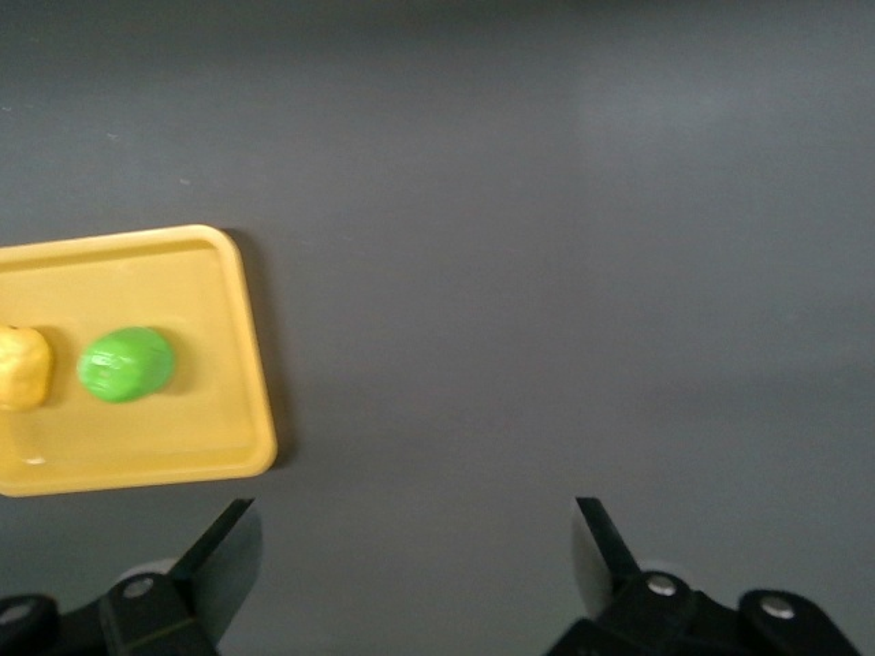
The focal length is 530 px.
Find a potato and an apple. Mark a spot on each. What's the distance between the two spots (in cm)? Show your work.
Potato: pixel (19, 368), depth ≈ 53.3 cm
Apple: pixel (126, 365), depth ≈ 50.3 cm
Gap in the image plane ≈ 12.8 cm
Depth gap = 53.3 - 50.3 = 3.0 cm
Total distance = √(gap in the image plane² + depth gap²) = √(12.8² + 3.0²) = 13.1 cm
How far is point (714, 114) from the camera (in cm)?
50.0
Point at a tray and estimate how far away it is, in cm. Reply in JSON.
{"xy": [204, 451], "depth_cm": 58.3}
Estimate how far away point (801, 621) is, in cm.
9.1
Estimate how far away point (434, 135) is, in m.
0.51
